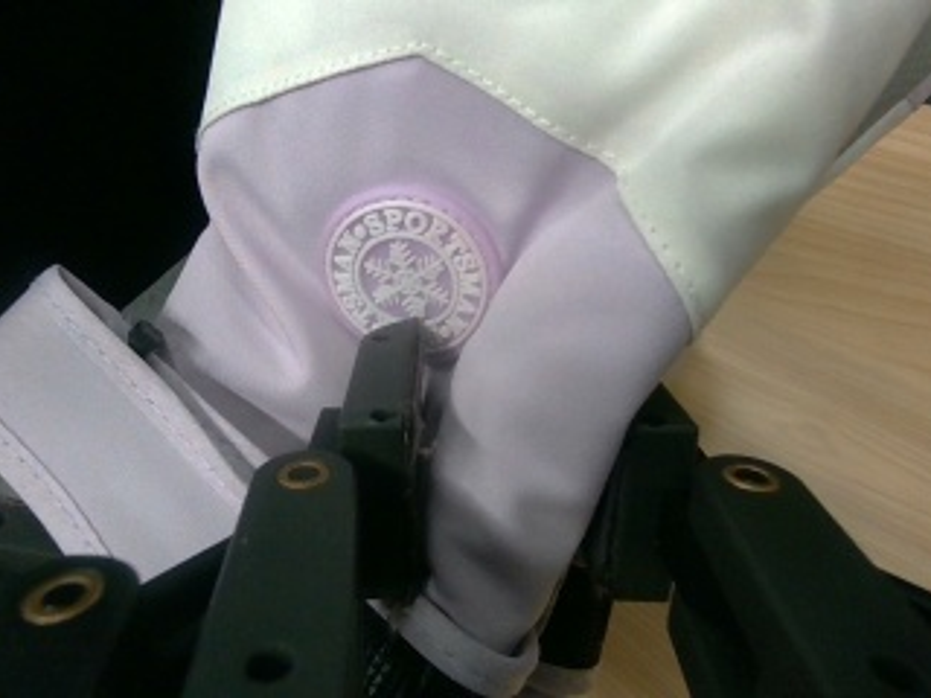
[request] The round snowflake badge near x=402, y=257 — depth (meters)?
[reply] about 0.088m
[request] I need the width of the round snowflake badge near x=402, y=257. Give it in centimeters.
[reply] about 1.6cm
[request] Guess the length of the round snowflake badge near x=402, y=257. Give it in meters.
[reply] about 0.024m
